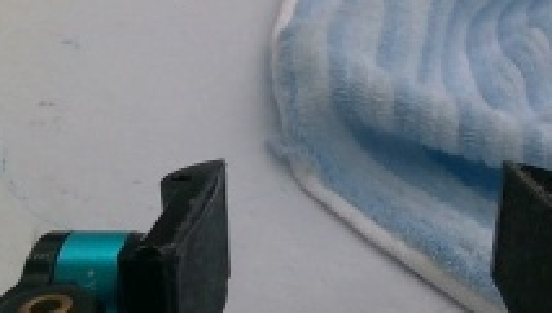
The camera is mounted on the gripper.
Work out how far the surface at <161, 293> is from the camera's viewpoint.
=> 2.7 in
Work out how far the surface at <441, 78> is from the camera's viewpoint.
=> 8.6 in
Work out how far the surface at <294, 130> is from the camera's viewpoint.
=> 7.4 in
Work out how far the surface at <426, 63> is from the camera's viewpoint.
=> 8.7 in
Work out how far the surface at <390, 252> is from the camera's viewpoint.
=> 6.3 in
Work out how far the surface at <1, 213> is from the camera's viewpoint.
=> 5.9 in
